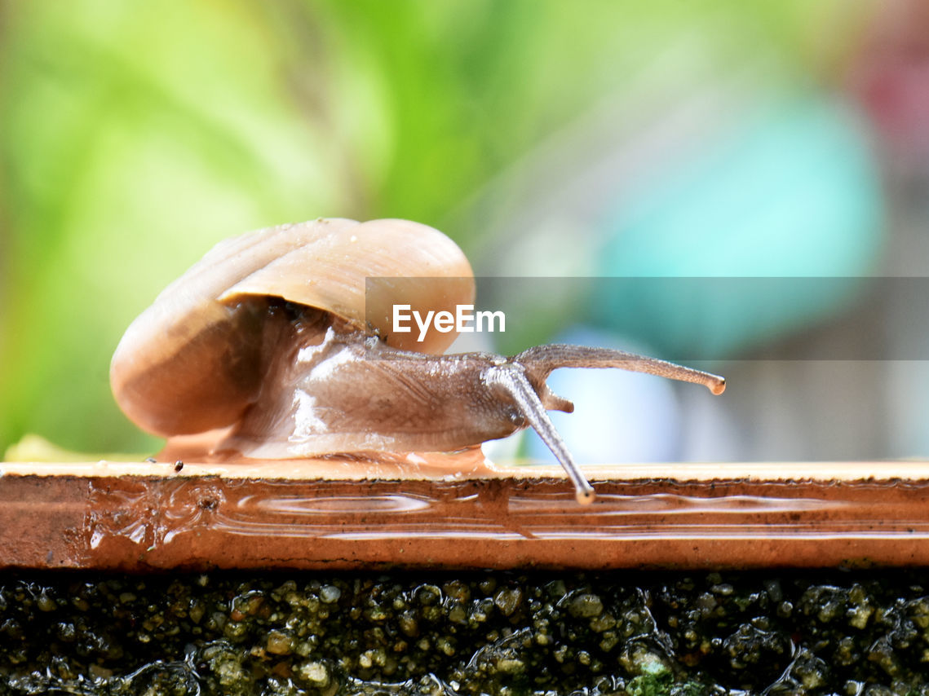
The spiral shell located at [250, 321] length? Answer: Around 0.030 m
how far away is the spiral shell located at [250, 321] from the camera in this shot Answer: Around 0.098 m
